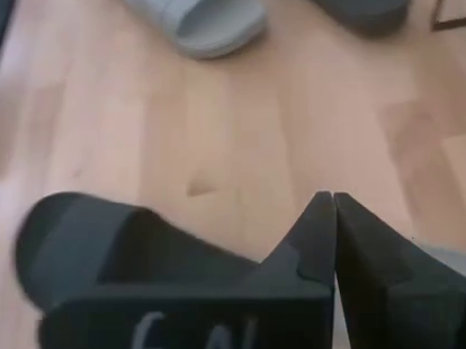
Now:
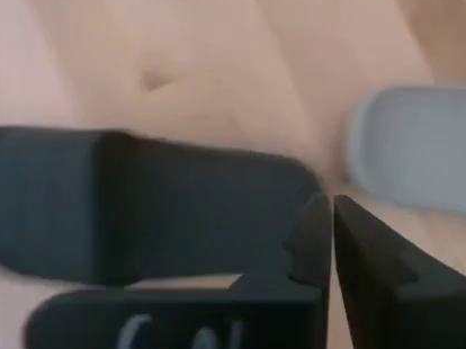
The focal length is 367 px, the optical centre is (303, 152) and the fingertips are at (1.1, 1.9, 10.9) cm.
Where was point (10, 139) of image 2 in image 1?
[80, 201]
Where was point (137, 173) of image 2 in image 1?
[149, 245]
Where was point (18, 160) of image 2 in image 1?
[79, 214]
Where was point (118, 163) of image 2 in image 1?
[139, 235]
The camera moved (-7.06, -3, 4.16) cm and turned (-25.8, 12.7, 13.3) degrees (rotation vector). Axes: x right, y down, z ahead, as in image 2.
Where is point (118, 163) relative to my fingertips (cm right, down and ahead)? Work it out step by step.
Same point in image 1: (139, 235)
Lens distortion: small
Without the rotation = (139, 235) rotated by (25.8, -12.7, -13.3) degrees = (42, 118)
Parallax in x = 42 - 118 = -76 px
Pixels from centre = 42 - 303 = -261 px
Depth = (focal length × move right - pixels from centre × move ahead) / parallax = (367 × (-7.06) - (-261) × 4.16) / (-76) = (-2591.02 - (-1085.76)) / (-76) = -1505.26 / (-76) = 19.8 cm
Right of the camera = (x - centre x) × depth / focal length = (118 - 303) × 19.8 / 367 = -10.0 cm
Down from the camera = (y - centre y) × depth / focal length = (163 - 152) × 19.8 / 367 = 0.6 cm
Offset = (right, down, depth) - fingertips = (-10.0, 0.6, 19.8) - (1.1, 1.9, 10.9) = (-11.1, -1.3, 8.9) cm
Between the fingers? no
